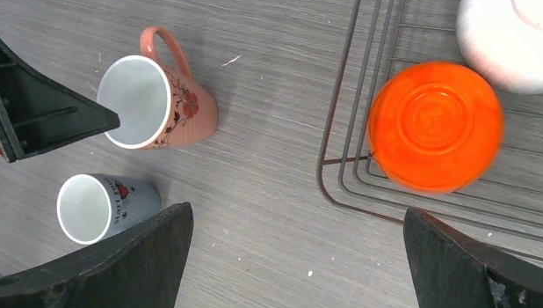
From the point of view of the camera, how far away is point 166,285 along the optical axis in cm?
12.6

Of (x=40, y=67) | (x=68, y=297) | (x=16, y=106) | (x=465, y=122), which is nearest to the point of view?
(x=68, y=297)

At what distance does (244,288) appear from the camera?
0.410 m

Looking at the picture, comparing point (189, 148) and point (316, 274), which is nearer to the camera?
point (316, 274)

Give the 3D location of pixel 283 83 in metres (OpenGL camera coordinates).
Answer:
(0.013, 0.073, -0.399)

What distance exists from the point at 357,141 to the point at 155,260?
281mm

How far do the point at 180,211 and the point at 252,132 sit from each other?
0.897 feet

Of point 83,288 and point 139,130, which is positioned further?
point 139,130

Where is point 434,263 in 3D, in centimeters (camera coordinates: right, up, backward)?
(4.9, -3.3, -11.0)

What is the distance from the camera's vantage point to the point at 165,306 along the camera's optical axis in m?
0.125

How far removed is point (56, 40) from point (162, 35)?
234mm

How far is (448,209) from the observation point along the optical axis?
332 mm

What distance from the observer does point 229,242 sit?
418 mm

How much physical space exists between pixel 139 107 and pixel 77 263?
0.293m

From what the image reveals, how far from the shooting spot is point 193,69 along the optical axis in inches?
17.39

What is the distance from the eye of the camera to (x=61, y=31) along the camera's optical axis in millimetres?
524

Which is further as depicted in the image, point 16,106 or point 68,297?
point 16,106

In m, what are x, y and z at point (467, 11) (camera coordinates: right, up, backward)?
(0.145, 0.105, -0.272)

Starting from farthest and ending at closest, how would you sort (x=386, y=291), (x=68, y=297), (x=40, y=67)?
(x=40, y=67), (x=386, y=291), (x=68, y=297)

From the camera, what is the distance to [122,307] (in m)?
0.096

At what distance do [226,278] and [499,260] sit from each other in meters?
0.365

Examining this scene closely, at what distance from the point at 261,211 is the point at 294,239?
0.047 metres

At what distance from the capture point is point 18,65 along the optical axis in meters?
0.274
